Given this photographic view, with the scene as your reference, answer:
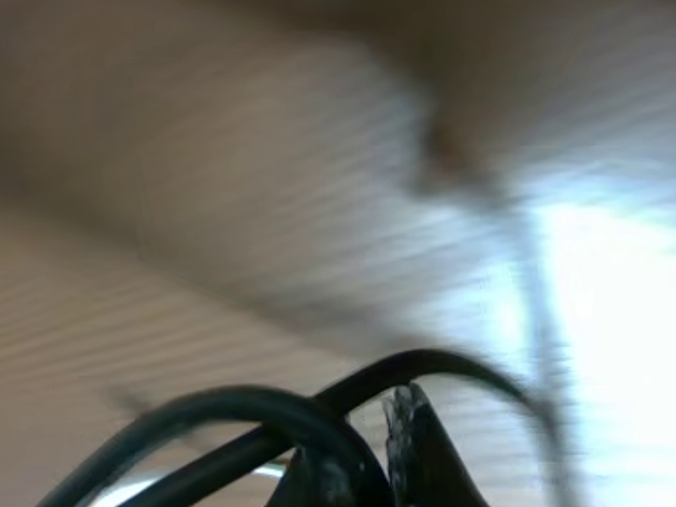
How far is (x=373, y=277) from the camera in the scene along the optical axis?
0.446 ft

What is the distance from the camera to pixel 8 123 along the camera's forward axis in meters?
0.148

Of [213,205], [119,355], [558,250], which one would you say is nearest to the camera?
[558,250]

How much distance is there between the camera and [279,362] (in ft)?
0.523

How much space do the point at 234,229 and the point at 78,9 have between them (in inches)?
2.30

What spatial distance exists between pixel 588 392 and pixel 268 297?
8.0cm

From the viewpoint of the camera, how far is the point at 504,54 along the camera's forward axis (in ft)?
0.337

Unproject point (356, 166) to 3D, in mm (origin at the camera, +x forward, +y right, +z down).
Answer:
(123, 4, -18)

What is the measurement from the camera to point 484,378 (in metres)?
0.140

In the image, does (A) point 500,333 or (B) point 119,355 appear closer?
(A) point 500,333

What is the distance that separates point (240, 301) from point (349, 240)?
3.8 centimetres

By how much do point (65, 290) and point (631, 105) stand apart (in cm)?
15.4

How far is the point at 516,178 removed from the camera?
0.372ft

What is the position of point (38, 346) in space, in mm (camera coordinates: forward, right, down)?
(189, -95, 29)

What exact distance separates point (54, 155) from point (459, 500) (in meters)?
0.131

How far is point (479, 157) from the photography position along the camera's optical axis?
0.373 feet

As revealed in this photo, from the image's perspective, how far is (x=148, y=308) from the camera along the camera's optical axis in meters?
0.165

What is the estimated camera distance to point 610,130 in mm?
103

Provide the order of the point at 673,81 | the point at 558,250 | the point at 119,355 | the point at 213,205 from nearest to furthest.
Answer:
the point at 673,81 → the point at 558,250 → the point at 213,205 → the point at 119,355

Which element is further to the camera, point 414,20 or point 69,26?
point 69,26

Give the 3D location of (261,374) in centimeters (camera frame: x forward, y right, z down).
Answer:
(16.4, -2.1, 3.4)

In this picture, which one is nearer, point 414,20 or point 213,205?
point 414,20
